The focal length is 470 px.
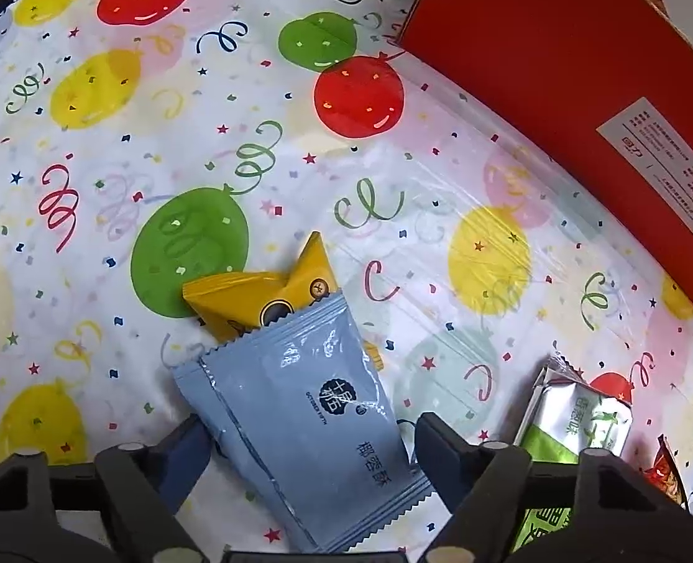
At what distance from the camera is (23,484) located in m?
0.072

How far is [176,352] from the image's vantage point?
15.9 centimetres

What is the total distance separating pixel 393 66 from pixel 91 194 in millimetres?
150

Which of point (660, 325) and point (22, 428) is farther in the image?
point (660, 325)

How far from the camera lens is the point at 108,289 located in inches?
6.23

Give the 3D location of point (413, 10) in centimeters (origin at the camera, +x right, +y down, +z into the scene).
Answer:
(3.3, -12.6, 18.9)

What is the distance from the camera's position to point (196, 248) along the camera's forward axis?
0.170m

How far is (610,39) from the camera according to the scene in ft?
0.462

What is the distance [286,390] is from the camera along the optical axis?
136 millimetres

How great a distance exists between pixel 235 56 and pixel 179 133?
0.158 feet

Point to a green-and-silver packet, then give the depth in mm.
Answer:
[577,419], 163 mm

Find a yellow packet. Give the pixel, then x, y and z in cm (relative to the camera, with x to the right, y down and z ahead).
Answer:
(257,295), at (-2.9, 0.4, 14.9)

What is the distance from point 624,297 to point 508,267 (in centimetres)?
7.7

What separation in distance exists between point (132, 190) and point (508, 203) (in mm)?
164

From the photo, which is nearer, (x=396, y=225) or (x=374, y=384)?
(x=374, y=384)

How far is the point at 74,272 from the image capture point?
15.6 cm

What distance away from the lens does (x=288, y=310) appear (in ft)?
0.472

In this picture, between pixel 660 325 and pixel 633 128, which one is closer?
pixel 633 128

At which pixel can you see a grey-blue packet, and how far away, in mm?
(312,394), 138 mm

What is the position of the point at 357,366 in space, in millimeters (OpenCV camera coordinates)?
(3, 26, 143)
